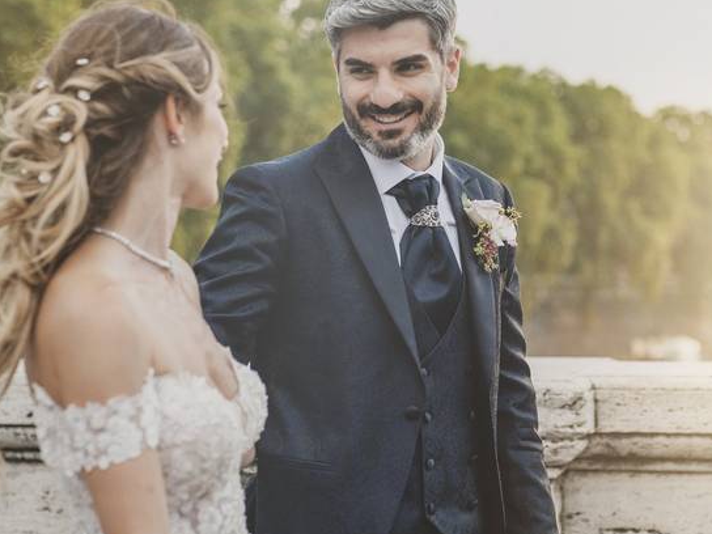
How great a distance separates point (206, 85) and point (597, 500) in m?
1.89

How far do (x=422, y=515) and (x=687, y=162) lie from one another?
70.7m

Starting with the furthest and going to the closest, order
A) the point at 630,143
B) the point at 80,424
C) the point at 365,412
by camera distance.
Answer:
the point at 630,143 → the point at 365,412 → the point at 80,424

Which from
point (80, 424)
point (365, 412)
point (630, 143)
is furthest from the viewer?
point (630, 143)

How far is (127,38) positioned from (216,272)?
595 mm

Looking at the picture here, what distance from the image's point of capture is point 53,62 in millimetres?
2091

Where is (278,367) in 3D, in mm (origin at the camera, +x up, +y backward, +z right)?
(-194, -2637, -151)

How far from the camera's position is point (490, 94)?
55.7 m

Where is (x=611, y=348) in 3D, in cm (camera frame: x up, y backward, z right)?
(-410, -6806, 1281)

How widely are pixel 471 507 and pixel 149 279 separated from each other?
3.18ft

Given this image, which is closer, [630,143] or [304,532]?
[304,532]

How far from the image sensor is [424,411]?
2617mm

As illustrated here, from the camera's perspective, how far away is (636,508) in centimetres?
354

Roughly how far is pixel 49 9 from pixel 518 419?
25.1m

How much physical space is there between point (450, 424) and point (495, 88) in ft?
187

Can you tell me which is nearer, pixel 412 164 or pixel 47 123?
pixel 47 123

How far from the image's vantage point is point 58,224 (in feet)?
6.55

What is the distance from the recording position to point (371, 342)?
2602 mm

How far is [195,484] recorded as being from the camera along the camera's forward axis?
81.9 inches

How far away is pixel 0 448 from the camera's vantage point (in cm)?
343

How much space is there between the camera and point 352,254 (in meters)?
2.65

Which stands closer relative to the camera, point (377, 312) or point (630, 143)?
point (377, 312)

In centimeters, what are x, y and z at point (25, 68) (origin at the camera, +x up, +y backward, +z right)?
(34, -235, -57)
